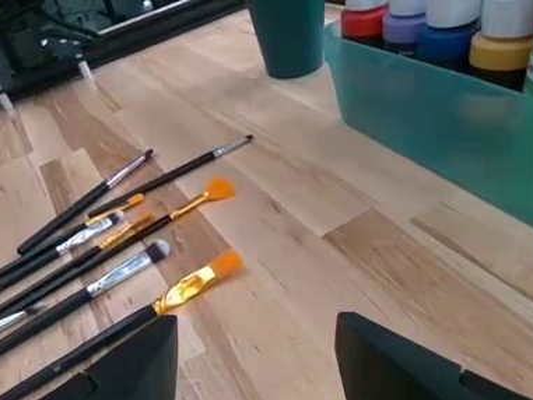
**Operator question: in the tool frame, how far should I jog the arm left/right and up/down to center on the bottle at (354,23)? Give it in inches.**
It's 3.0in right and 3.6in up in the gripper's frame.

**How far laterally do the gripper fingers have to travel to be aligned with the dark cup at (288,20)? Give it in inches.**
My estimate is 1.8in right.

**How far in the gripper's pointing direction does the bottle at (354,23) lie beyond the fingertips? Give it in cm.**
Approximately 23.0cm.

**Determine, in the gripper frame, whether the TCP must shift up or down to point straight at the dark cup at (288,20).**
Move up.

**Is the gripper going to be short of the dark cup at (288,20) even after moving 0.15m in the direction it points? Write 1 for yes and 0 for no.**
1

